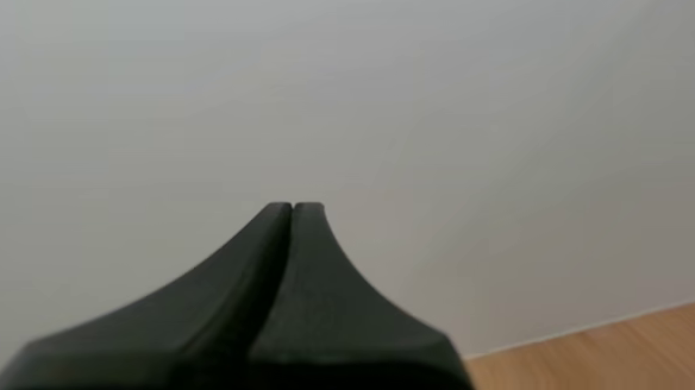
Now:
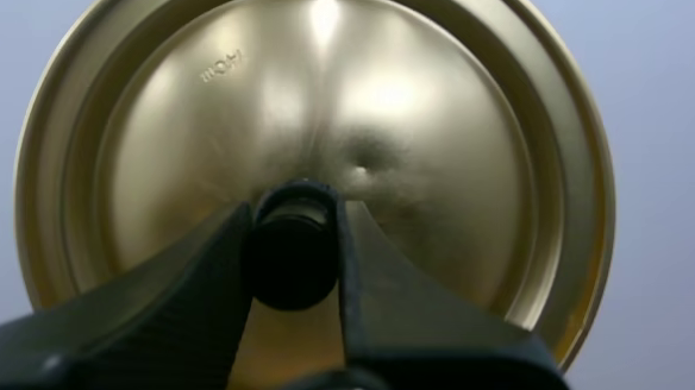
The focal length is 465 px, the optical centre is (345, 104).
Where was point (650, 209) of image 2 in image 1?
out of view
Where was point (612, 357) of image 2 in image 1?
[486, 6]
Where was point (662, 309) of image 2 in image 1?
out of view
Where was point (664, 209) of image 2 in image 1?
out of view
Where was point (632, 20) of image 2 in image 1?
out of view
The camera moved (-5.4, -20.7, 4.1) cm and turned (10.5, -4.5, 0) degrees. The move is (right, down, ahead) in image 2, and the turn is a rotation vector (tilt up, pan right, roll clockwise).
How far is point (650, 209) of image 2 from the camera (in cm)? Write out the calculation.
Same point in image 1: out of view, so can't triangulate
Depth by eye ~ 35.0 cm
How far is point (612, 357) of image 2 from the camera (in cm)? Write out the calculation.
Same point in image 1: (486, 6)
Lens distortion: small
Without the rotation = (486, 6) rotated by (-10.5, 4.5, 0) degrees = (523, 91)
Disparity in y = 91 - 357 = -266 px
Pixels from centre = 91 - 104 = -13 px
Depth = (focal length * move down - pixels from centre * move ahead) / disparity = (465 * (-20.7) - (-13) * 4.1) / (-266) = (-9625.5 - (-53.3)) / (-266) = -9572.2 / (-266) = 36.0 cm
